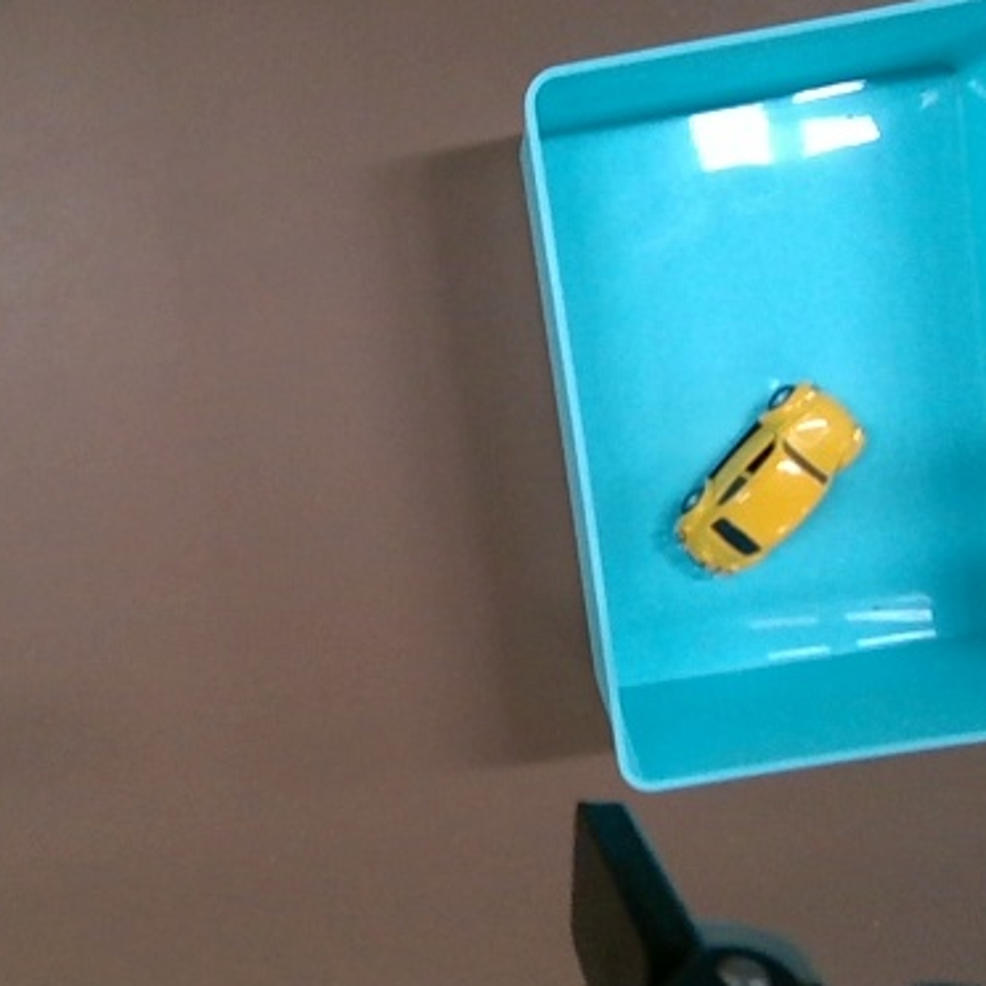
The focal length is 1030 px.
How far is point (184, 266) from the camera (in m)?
0.538
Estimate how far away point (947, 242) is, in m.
0.522
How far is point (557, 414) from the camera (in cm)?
54.0
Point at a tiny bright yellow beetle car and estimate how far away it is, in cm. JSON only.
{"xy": [807, 436], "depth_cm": 50.9}
